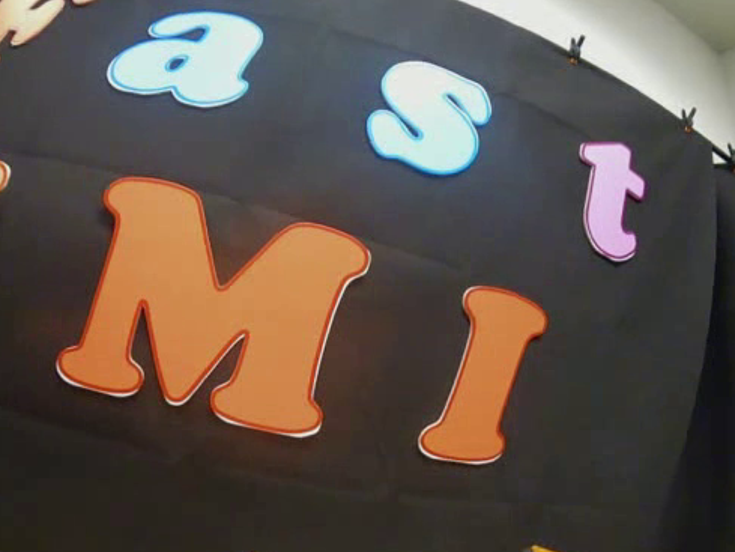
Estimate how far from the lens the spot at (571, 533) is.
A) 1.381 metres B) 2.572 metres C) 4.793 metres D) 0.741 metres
D
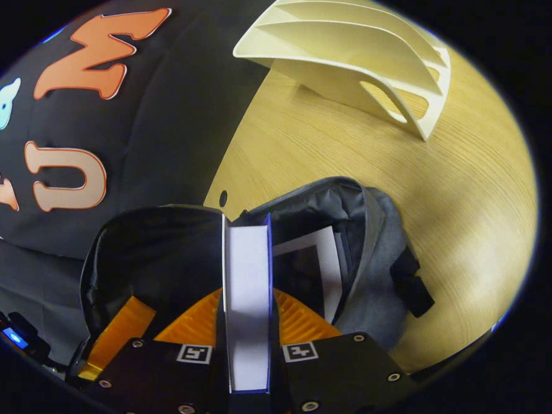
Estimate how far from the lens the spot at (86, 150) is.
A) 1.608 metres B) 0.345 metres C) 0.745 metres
B
